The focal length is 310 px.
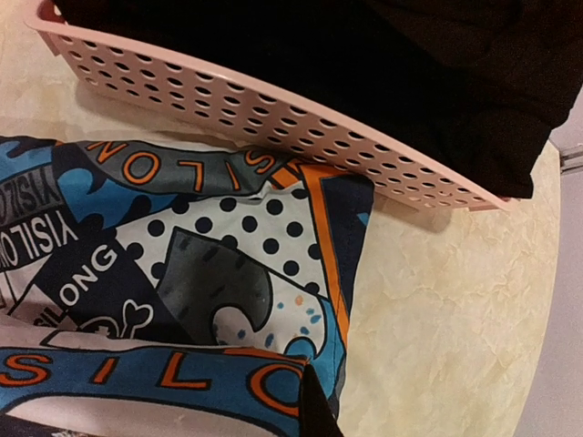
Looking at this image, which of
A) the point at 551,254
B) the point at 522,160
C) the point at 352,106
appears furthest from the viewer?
the point at 551,254

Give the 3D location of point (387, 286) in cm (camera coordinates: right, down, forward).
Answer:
(6.9, 5.0, 21.7)

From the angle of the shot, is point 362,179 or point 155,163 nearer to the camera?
point 155,163

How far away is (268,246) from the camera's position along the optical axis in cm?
18.9

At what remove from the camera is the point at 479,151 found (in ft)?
0.55

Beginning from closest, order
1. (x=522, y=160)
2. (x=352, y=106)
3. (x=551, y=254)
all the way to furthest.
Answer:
(x=522, y=160)
(x=352, y=106)
(x=551, y=254)

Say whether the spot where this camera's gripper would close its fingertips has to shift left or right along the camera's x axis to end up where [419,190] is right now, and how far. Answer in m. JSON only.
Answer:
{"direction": "right", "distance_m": 0.078}

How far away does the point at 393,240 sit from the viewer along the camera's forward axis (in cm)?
22.2

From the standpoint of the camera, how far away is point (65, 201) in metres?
0.14

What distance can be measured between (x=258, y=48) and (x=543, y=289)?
394mm

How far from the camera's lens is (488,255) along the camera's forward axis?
25.5 cm

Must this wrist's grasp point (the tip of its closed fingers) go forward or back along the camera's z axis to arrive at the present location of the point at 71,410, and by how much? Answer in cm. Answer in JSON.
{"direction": "back", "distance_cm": 1.8}

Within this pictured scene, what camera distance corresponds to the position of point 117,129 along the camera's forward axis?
17.1 cm

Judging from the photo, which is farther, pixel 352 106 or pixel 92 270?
pixel 352 106

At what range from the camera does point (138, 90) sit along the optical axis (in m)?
0.15

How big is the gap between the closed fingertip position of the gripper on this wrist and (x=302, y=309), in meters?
0.10

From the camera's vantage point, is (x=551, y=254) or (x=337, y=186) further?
(x=551, y=254)

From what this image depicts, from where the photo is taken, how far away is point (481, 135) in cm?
16.6

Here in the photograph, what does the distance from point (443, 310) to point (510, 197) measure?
0.388ft

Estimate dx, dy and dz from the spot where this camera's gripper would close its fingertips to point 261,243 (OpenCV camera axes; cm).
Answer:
(-2.0, -3.7, 9.4)

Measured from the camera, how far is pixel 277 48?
157 mm

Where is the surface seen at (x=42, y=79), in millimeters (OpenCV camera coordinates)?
(-178, -98, 155)

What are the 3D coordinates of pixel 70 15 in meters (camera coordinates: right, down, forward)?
(-0.108, -0.098, 0.102)

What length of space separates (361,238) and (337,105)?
0.09 meters

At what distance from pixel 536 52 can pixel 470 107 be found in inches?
2.20

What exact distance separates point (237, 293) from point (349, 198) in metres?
0.09

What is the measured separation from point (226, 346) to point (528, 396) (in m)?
0.40
